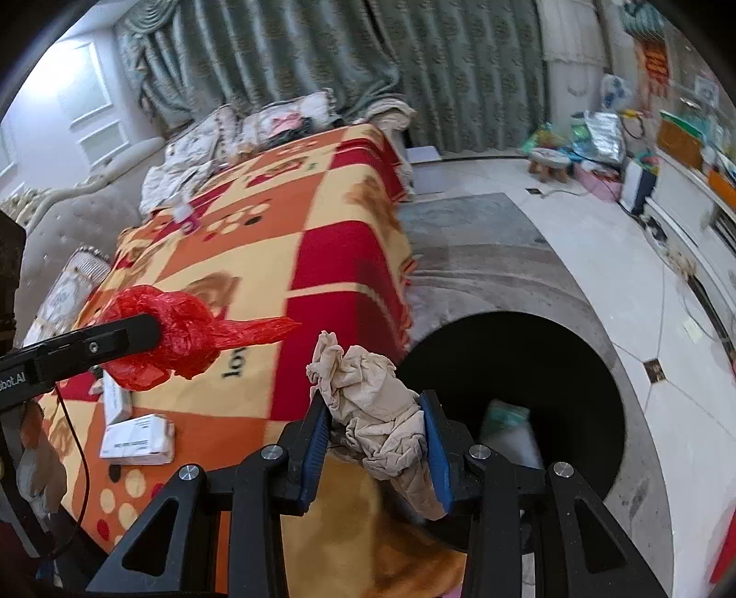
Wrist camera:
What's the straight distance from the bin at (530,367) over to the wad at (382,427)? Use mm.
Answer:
They're about 233 millimeters apart.
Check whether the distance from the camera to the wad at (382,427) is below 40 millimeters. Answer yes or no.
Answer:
No.
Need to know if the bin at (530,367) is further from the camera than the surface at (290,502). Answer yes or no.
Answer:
Yes.
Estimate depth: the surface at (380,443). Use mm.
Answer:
92 millimeters from the camera.
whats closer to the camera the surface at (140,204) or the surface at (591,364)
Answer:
The surface at (591,364), I think.
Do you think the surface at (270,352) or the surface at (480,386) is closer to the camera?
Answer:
The surface at (270,352) is nearer the lens.
